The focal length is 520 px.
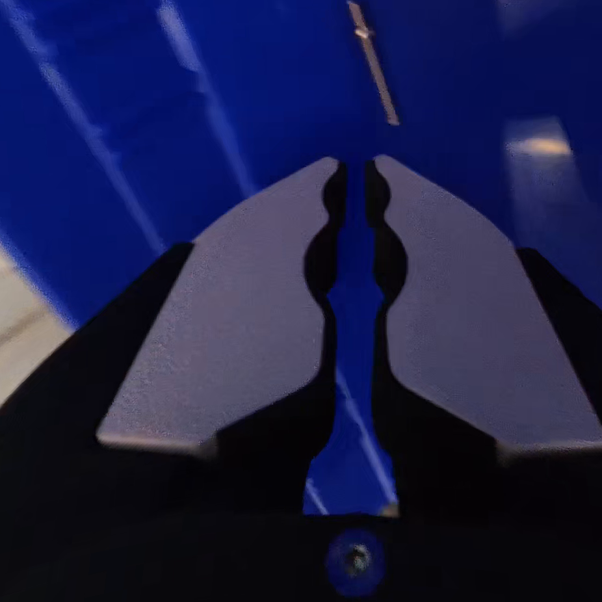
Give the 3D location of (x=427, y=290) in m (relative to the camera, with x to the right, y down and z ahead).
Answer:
(0.021, -0.003, 0.086)

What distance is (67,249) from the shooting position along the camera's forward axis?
4.68 inches

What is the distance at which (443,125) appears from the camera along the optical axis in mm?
138

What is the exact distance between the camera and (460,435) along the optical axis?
0.225 ft

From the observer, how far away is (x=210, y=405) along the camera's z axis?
7.3 cm

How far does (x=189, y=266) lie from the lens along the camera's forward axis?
0.09 meters

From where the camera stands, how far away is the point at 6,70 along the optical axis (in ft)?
0.32

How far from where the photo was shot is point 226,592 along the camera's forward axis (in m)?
0.06

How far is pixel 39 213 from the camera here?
4.41 inches

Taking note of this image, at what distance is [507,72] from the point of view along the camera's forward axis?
0.11 m
